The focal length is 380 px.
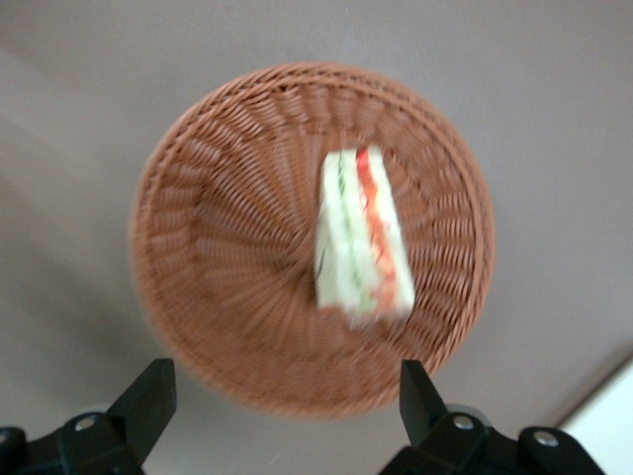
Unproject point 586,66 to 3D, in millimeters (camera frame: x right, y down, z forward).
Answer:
(224, -148, 320)

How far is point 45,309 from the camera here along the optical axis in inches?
15.24

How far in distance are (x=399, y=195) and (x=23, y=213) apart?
35.7cm

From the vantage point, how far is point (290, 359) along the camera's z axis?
1.198ft

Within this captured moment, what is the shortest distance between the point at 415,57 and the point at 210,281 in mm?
269

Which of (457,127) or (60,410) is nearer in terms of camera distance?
(457,127)

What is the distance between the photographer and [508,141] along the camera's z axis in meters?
0.336

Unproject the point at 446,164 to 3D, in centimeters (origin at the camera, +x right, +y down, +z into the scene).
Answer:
(10.0, -6.1, 30.0)

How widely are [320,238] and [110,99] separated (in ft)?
0.759

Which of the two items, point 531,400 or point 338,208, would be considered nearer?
point 338,208

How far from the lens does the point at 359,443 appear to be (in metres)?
0.407

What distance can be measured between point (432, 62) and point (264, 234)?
20.8cm

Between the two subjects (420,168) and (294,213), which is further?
(294,213)

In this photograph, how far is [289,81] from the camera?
28.4 cm

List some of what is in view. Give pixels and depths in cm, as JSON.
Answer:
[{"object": "sandwich", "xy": [363, 236], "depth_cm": 25.8}, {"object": "reddish-brown wicker basket", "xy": [217, 248], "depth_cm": 35.3}]

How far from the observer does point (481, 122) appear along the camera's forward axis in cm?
33.4

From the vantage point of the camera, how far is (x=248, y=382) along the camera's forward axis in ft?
1.122

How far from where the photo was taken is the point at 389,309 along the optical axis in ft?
0.787
